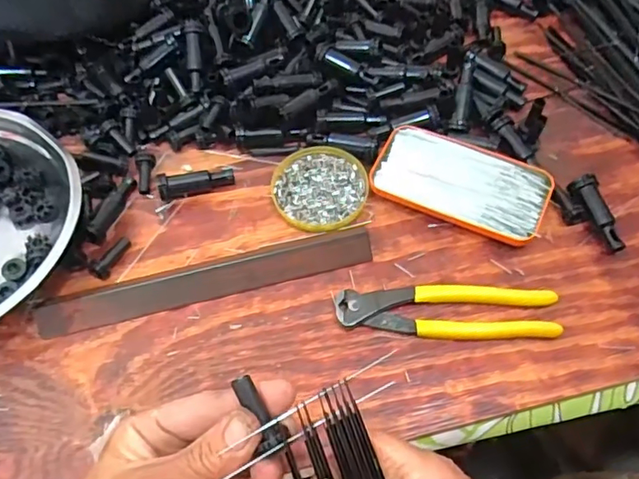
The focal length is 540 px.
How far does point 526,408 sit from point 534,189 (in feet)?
0.59

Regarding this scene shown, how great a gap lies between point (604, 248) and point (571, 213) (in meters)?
0.04

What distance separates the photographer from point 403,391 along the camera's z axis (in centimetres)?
39.1

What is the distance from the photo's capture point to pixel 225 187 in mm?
490

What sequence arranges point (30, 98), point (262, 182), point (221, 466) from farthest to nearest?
1. point (30, 98)
2. point (262, 182)
3. point (221, 466)

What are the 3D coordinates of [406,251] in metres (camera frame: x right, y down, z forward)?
(0.073, 0.010, 0.450)

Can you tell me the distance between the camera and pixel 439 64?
0.54 meters

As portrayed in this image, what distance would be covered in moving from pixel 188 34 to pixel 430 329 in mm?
360

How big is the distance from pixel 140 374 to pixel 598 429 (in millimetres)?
956

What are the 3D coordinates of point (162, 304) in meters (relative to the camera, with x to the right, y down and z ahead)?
(-0.126, 0.053, 0.434)

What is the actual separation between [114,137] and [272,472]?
0.36m

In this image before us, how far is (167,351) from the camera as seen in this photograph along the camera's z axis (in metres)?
0.41

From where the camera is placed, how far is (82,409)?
395mm

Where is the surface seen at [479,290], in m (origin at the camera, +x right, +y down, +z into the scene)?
(0.124, 0.040, 0.417)

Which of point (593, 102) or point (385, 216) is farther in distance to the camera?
point (593, 102)

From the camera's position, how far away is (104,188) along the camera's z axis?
1.575ft

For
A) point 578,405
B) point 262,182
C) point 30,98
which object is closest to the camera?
point 578,405

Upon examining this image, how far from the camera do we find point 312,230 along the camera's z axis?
0.46m

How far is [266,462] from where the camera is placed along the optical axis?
0.25 metres

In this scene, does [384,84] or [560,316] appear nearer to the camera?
[560,316]

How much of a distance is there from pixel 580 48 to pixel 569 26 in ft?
0.10

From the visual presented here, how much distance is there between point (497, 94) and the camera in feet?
1.69
